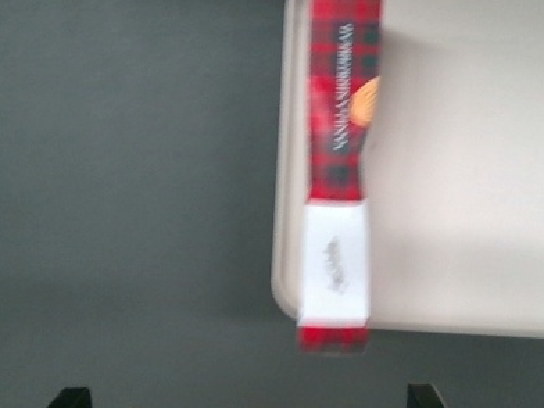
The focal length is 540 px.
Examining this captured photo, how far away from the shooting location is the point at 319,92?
305mm

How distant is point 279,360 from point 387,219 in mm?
142

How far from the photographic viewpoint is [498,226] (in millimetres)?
406

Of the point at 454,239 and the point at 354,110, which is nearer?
the point at 354,110

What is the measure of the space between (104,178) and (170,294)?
10.4 centimetres

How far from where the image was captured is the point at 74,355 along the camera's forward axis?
0.440 meters

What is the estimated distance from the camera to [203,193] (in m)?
0.417

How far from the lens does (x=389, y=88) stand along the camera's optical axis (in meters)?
0.398

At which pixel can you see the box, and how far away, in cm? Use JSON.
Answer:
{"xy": [340, 160], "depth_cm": 31.1}

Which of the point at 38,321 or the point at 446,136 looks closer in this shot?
the point at 446,136

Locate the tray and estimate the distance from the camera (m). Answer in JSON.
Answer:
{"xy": [532, 154], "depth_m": 0.399}

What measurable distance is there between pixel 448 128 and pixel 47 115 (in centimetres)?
30.3

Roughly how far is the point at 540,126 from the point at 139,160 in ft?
0.994

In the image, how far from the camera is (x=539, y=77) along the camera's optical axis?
391mm

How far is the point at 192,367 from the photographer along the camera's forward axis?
0.436 m

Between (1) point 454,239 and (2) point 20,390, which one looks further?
(2) point 20,390

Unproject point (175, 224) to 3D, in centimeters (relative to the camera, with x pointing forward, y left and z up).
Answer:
(42.2, 7.5, -1.6)

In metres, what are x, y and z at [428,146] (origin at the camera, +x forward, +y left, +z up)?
(0.402, -0.117, 0.043)

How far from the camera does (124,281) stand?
0.430 m
